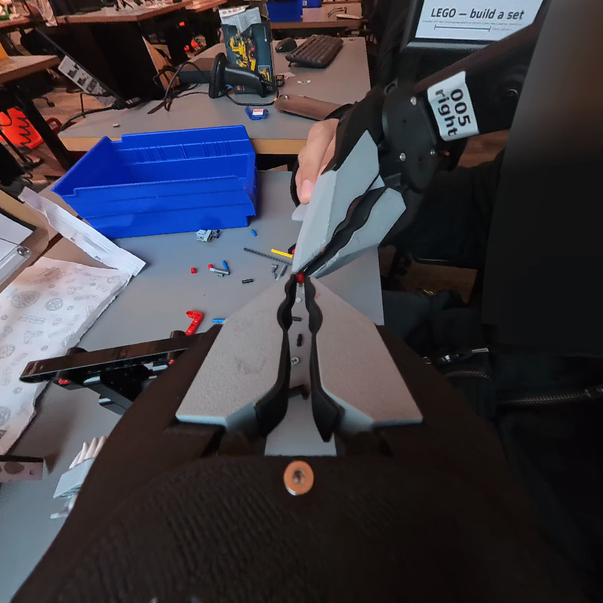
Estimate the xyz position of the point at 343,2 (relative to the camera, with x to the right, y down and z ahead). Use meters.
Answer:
(0.436, -3.125, 2.649)

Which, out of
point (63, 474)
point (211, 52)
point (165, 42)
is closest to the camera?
point (63, 474)

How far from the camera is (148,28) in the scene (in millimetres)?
2367

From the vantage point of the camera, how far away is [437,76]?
0.173m

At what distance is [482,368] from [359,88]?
83.7 cm

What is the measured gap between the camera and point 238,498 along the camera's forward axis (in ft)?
0.154

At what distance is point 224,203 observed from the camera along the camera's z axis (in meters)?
0.421

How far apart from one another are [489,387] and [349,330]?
23.6 cm

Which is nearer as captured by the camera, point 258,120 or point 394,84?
point 394,84

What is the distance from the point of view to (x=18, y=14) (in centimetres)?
327.7

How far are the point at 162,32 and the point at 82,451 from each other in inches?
163.97

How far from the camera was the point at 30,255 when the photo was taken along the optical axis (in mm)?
349

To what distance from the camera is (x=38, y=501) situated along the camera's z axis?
0.757 ft

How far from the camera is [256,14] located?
624 mm

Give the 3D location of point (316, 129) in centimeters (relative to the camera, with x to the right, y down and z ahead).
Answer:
(1.2, -13.5, 19.9)

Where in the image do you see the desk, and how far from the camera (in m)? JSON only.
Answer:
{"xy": [169, 293], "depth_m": 0.379}

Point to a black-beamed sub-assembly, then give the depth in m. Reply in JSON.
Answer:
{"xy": [107, 362], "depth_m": 0.117}

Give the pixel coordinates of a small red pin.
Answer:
(300,278)

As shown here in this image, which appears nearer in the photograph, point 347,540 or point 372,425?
point 347,540

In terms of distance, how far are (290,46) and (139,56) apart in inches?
25.13
